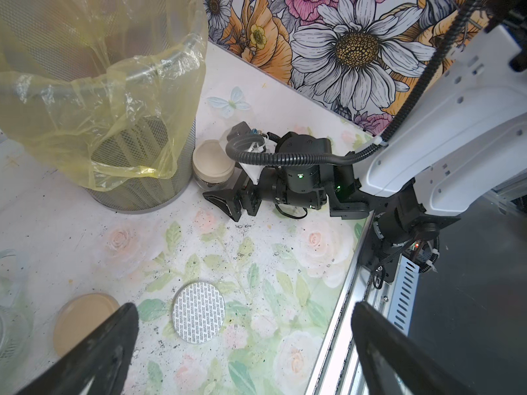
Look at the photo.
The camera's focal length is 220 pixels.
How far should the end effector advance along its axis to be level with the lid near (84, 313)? About 14.9 cm.
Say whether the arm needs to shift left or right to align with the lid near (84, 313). Left.
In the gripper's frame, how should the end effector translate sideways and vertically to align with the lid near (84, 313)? 23.6 cm to the left, then 20.5 cm down.
